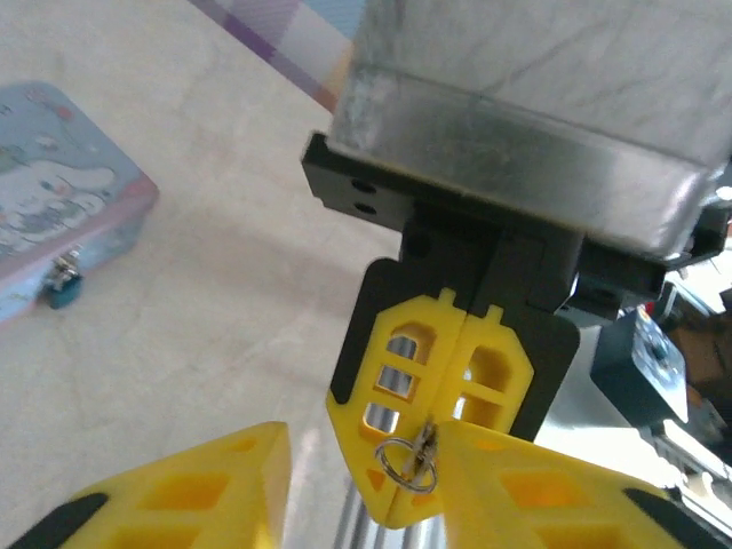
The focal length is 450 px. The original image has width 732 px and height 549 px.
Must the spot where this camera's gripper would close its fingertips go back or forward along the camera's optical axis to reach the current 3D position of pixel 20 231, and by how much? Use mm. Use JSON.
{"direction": "forward", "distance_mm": 194}

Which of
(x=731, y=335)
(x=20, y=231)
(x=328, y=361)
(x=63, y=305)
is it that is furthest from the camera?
(x=731, y=335)

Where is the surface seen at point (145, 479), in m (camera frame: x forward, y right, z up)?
(0.068, -0.033, -0.031)

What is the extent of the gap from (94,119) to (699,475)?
3.364 feet

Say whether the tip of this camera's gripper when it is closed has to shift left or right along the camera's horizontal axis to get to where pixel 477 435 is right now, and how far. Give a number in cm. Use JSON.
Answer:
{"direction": "right", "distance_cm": 2.1}

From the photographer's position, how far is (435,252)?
10.7 cm

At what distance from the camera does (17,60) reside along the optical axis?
43.2 cm

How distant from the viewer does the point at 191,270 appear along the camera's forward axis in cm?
42.8

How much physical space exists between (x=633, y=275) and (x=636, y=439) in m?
0.757

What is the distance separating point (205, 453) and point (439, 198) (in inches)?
2.82

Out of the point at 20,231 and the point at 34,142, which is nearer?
the point at 20,231

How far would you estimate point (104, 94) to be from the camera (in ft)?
1.542

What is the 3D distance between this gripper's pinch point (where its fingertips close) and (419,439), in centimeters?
2.1

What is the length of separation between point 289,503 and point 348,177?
1.135ft

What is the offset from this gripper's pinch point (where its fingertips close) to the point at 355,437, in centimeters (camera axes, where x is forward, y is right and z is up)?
(2.0, -0.2, -0.5)

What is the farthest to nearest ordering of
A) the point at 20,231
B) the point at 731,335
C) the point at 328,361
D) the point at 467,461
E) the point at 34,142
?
the point at 731,335, the point at 328,361, the point at 34,142, the point at 20,231, the point at 467,461

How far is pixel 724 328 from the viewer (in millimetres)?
2738

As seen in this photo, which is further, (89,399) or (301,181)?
(301,181)

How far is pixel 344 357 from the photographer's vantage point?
111 mm

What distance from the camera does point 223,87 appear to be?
0.584 metres

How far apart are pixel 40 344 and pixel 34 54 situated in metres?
0.310

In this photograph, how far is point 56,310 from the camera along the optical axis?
0.345 metres

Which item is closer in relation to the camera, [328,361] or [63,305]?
[63,305]

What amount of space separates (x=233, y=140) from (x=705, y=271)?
4.341 ft

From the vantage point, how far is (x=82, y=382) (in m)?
0.332

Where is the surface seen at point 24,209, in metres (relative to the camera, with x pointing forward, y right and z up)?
(0.294, -0.222, 0.044)

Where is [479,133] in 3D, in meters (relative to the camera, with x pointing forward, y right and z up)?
(0.048, 0.013, 0.015)
